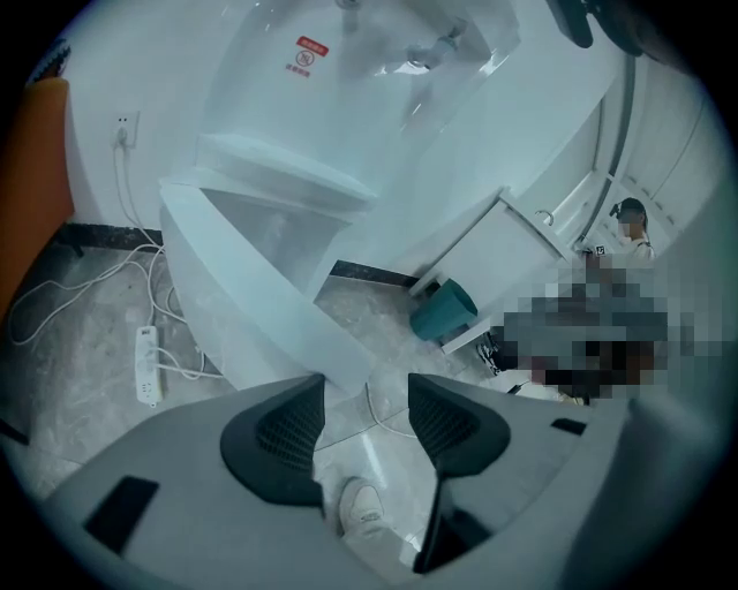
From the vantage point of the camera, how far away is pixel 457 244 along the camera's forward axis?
0.897 m

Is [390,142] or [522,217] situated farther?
[522,217]

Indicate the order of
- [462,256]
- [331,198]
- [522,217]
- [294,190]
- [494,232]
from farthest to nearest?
1. [462,256]
2. [494,232]
3. [522,217]
4. [331,198]
5. [294,190]

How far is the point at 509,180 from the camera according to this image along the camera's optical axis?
2.084 feet

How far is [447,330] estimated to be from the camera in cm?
78.8

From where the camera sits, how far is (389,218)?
2.106 ft

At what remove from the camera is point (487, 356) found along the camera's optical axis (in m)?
1.112

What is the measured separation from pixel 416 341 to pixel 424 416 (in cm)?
80.7

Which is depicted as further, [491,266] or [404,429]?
[491,266]

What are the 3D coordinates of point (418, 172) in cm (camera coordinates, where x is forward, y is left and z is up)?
(51.1, -17.2, 40.9)

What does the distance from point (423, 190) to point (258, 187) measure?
1.971 ft

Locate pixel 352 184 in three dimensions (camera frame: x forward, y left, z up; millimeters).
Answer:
(213, 20, 146)

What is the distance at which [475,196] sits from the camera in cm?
67.9

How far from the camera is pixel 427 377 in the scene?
88 millimetres

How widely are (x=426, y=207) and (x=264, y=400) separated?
0.769 m

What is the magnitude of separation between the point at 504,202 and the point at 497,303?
518mm

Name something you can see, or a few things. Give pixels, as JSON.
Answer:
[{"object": "cabinet door", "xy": [261, 304]}]

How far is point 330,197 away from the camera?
0.643ft
